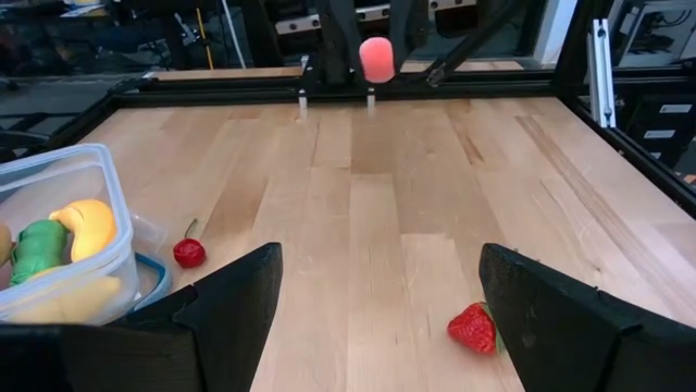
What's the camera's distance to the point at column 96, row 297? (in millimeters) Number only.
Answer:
229
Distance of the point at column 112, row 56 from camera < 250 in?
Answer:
Yes.
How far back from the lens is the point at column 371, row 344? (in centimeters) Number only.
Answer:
24.3
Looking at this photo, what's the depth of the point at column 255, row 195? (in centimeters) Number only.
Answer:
38.0
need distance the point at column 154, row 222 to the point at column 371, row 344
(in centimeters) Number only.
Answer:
24.6
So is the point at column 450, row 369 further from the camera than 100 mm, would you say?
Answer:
Yes.
